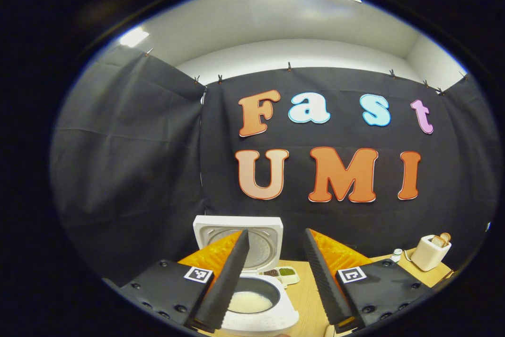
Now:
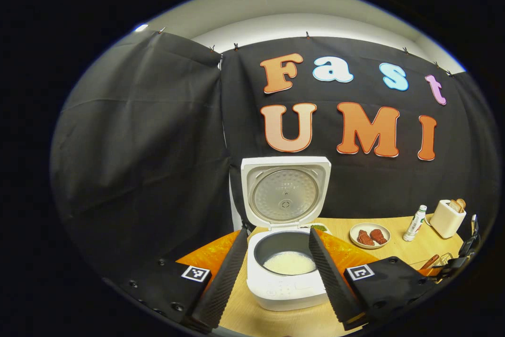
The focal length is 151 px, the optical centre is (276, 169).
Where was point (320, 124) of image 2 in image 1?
[292, 171]
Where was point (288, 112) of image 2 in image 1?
[261, 158]
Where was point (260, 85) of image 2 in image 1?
[236, 126]
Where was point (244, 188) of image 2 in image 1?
[199, 240]
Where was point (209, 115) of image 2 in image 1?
[187, 155]
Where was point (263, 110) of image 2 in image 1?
[237, 155]
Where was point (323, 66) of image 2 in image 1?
[300, 105]
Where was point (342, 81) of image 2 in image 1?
[318, 122]
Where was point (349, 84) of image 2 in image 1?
[325, 124]
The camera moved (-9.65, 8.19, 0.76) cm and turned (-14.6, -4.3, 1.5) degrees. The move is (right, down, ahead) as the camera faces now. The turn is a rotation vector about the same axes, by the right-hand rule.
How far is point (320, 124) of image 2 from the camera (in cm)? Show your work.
Same point in image 1: (292, 171)
Lens distortion: too large to triangulate
Estimated depth ≈ 76.5 cm
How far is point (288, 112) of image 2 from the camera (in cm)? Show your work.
Same point in image 1: (261, 158)
Lens distortion: too large to triangulate
Estimated depth ≈ 81.7 cm
